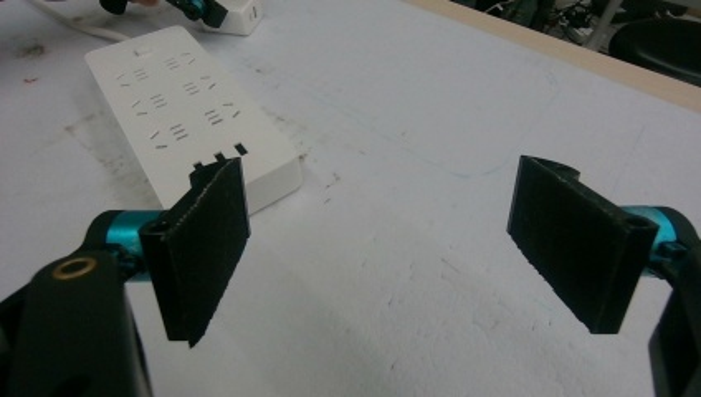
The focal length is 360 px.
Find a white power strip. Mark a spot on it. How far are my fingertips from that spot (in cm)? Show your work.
Where the fingertips would meet: at (378, 219), depth ≈ 11.2 cm
White power strip: at (190, 119), depth ≈ 24.9 cm
Ahead = object depth - fingertip depth = 24.9 - 11.2 = 13.7 cm
Right of the fingertips ≈ -11.9 cm
Down from the fingertips ≈ -6.1 cm
Distance = √(ahead² + right² + down²) = √(13.7² + (-11.9)² + (-6.1)²) = 19.1 cm
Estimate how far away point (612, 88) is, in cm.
32.0
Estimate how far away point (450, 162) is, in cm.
26.4
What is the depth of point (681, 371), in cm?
5.9
